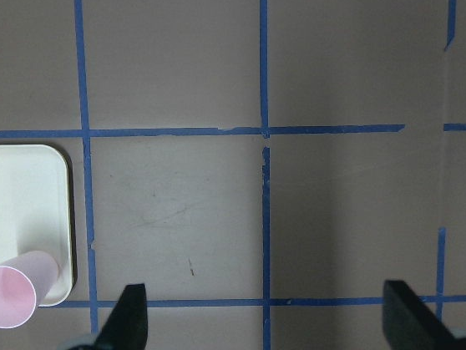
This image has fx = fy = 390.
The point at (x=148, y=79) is zero centimetres above the table.
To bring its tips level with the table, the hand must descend thirty-six centimetres.
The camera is fifty-two centimetres above the table.
